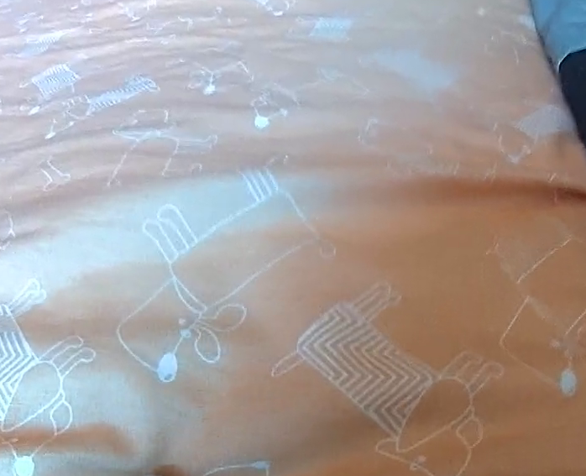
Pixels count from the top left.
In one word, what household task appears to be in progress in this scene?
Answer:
Bedmaking
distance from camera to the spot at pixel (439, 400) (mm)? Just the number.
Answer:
130
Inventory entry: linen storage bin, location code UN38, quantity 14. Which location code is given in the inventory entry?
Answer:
UN38
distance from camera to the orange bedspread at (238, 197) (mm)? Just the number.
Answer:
193
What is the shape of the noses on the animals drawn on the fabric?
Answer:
Small, filled ovals
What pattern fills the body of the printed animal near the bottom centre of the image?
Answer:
Zigzag stripes
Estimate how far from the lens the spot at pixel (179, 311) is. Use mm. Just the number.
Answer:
155
